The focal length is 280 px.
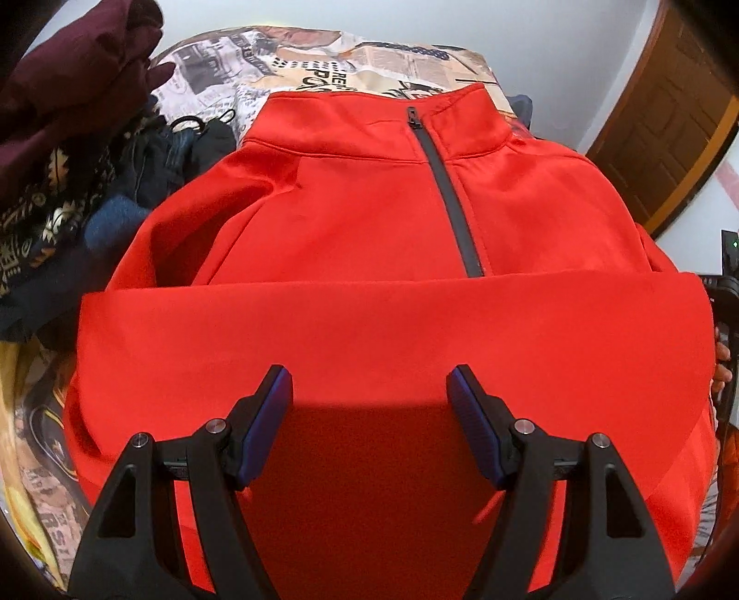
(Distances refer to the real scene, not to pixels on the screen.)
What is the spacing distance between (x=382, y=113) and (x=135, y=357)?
0.733 feet

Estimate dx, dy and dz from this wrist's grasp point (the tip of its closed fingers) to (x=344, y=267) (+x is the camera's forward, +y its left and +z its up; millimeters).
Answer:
(13, 13, 50)

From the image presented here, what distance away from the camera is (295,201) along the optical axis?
0.524 ft

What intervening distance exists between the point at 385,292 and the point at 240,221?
9.9 centimetres

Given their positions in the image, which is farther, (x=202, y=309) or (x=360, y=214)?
(x=360, y=214)

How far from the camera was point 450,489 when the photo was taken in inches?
3.72

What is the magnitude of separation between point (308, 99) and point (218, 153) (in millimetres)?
105

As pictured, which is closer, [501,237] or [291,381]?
[291,381]

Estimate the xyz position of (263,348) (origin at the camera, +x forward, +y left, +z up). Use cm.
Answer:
(11.3, 4.6, -2.2)

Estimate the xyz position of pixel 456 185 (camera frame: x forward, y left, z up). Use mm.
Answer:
(159, -53, 69)

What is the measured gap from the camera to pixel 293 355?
0.377 feet

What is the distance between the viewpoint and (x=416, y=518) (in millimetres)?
90

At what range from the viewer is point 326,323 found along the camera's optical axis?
0.393ft

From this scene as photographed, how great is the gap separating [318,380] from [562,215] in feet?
0.58

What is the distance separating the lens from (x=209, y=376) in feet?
0.35

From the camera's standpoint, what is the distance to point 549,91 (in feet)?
3.53

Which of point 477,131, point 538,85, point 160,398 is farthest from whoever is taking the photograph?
point 538,85

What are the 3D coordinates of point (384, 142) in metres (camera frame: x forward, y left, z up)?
(0.166, -0.009, 0.102)

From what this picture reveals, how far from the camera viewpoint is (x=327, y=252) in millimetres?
148

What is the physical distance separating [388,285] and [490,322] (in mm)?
53

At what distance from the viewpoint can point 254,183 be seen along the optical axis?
0.535 ft

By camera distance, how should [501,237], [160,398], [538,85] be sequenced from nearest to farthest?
[160,398] → [501,237] → [538,85]

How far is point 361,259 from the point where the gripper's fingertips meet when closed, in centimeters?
5.7

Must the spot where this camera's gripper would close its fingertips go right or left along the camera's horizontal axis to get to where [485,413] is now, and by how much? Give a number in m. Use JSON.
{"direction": "right", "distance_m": 0.037}

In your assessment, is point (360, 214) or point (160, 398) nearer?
point (160, 398)

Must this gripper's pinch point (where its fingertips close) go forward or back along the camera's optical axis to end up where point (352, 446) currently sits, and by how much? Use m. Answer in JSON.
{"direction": "back", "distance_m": 0.028}

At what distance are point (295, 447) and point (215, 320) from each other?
0.06m
